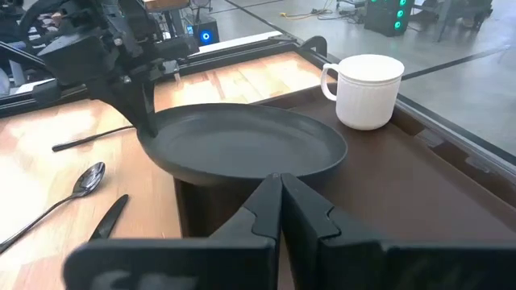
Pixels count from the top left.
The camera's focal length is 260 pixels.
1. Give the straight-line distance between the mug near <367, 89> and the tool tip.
29.8 centimetres.
